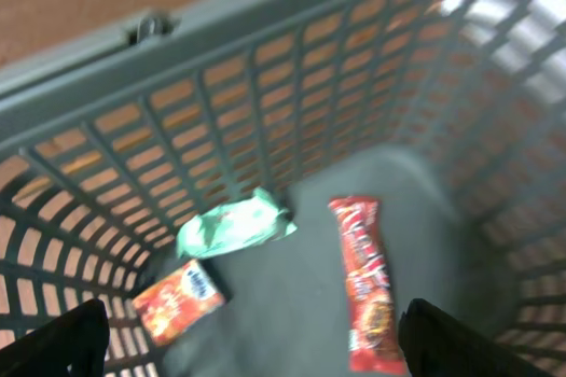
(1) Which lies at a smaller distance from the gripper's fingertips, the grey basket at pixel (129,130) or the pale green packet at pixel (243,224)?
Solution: the grey basket
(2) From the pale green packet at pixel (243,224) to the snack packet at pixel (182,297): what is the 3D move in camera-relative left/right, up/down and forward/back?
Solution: 2.3 inches to the left, 2.8 inches down, 0.4 inches back
